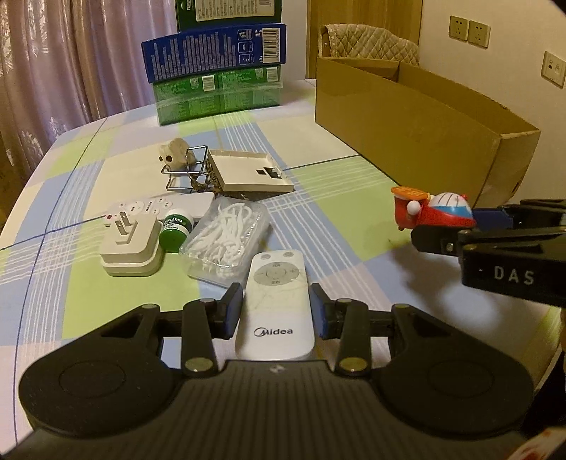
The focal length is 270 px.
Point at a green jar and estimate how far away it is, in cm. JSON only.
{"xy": [177, 222], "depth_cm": 23.9}
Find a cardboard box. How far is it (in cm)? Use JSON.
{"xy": [187, 53], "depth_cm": 39.5}
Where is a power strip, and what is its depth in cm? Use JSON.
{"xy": [195, 203], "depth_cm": 27.2}
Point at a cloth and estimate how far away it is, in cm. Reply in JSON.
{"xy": [57, 293], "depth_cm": 20.1}
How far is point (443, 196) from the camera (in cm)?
15.9
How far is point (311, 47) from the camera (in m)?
0.652
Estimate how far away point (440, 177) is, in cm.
25.1
